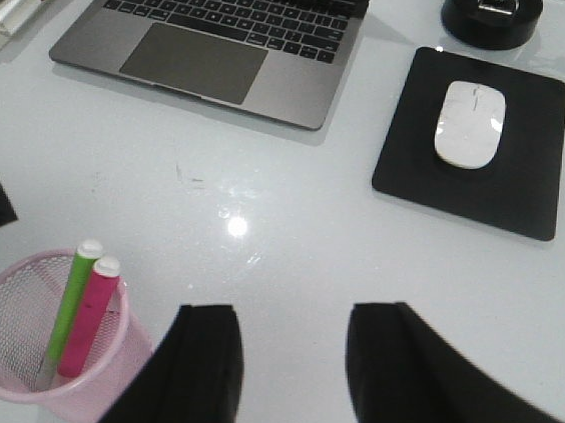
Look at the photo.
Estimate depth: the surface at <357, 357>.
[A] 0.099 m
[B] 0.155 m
[A] 0.099 m
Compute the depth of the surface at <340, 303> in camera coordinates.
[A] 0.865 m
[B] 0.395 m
[B] 0.395 m
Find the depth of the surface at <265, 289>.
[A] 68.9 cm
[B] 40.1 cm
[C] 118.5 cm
[B] 40.1 cm
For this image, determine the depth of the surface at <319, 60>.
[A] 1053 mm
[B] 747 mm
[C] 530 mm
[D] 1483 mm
[C] 530 mm
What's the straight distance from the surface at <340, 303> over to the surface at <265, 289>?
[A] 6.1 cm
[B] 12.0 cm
[A] 6.1 cm
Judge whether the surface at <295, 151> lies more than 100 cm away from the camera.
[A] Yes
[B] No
[B] No
